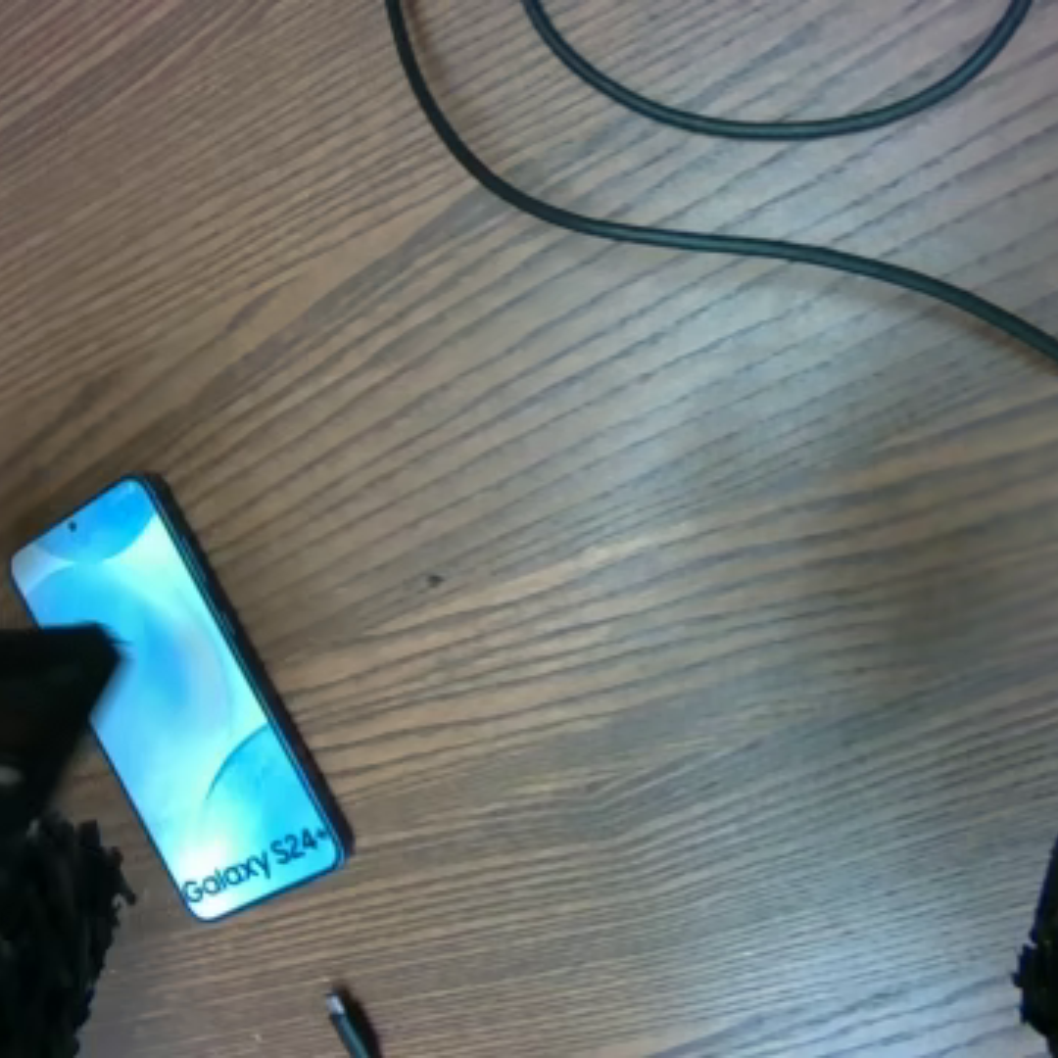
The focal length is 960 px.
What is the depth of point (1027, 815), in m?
0.28
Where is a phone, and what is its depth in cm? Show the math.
Position in the image: (195, 733)
Edges: (78, 513), (280, 891)
Apparent size = √((280 - 78)² + (891 - 513)²) = 429 px
Real size ≈ 15.4 cm
Distance = focal length × real size / apparent size = 960 × 15.4 / 429 = 34.5 cm
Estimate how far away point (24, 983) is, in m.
0.08
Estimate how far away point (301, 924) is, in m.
0.35
